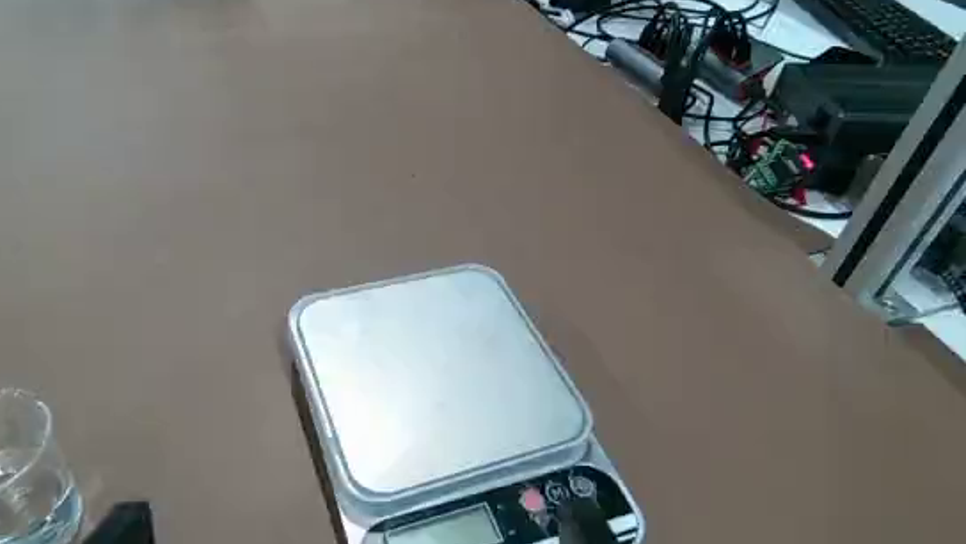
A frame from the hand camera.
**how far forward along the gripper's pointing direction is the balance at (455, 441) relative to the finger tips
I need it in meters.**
0.198 meters.

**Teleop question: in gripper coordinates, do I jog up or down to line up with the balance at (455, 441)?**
Down.

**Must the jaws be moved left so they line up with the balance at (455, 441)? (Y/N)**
N

